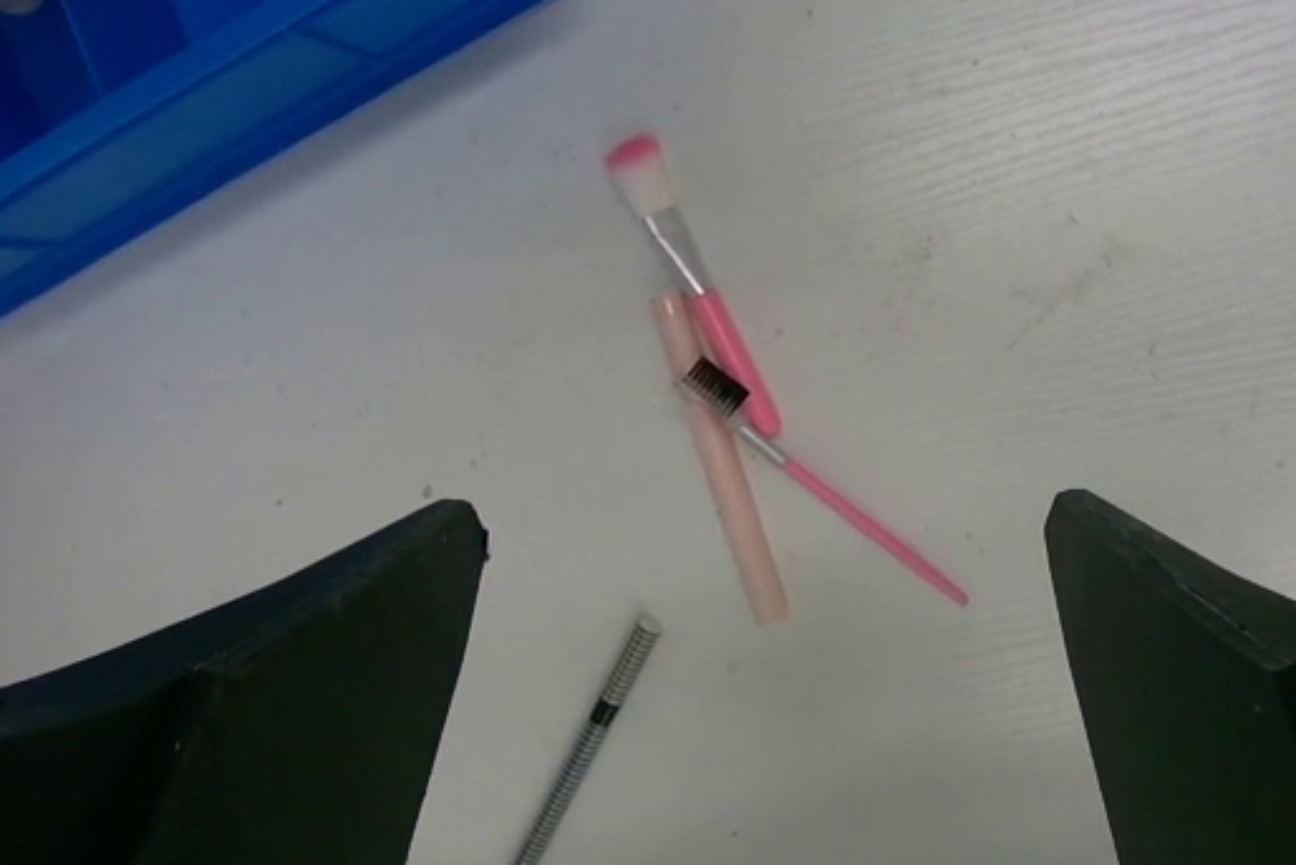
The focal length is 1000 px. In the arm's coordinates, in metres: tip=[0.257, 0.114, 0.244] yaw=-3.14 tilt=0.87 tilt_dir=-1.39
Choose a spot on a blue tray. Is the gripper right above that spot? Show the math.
Blue tray: at (182, 74)
Spot straight below the gripper: (912, 422)
Gap right in the image ≈ -0.225 m
Gap up in the image ≈ 0.118 m
Image right, in the arm's axes = (cos(yaw), sin(yaw)) = (cos(-3.14), sin(-3.14)) = (-1.000, -0.002)
Image up, in the arm's axes = (-sin(yaw), cos(yaw)) = (0.002, -1.000)
Move = gap right * image right + gap up * image up = -0.225 * (-1.000, -0.002) + 0.118 * (0.002, -1.000) = (0.225, -0.118) m
Target = tip + move = (0.257, 0.114) + (0.225, -0.118) = (0.482, -0.004) m
Distance to move = sqrt(0.225^2 + (-0.118)^2) = 0.254 m
Lined up (within 0.02 m)? 0.254 >= 0.02, so no
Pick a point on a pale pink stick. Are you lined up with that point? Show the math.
Pale pink stick: at (717, 442)
Spot straight below the gripper: (912, 422)
Gap right in the image ≈ -0.073 m
Gap up in the image ≈ -0.007 m
Image right, in the arm's axes = (cos(yaw), sin(yaw)) = (cos(-3.14), sin(-3.14)) = (-1.000, -0.002)
Image up, in the arm's axes = (-sin(yaw), cos(yaw)) = (0.002, -1.000)
Move = gap right * image right + gap up * image up = -0.073 * (-1.000, -0.002) + (-0.007) * (0.002, -1.000) = (0.073, 0.007) m
Target = tip + move = (0.257, 0.114) + (0.073, 0.007) = (0.330, 0.121) m
Distance to move = sqrt(0.073^2 + 0.007^2) = 0.073 m
Lined up (within 0.02 m)? 0.073 >= 0.02, so no
